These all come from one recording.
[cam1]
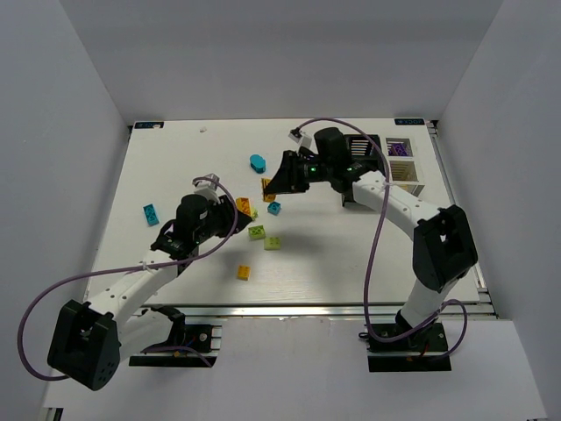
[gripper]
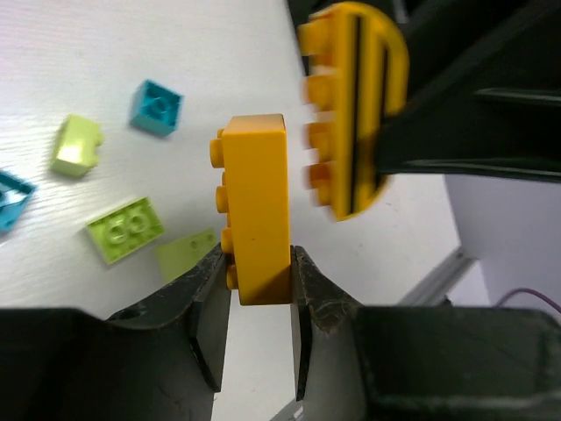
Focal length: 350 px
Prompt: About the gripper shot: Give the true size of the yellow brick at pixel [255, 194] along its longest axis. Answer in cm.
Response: 7

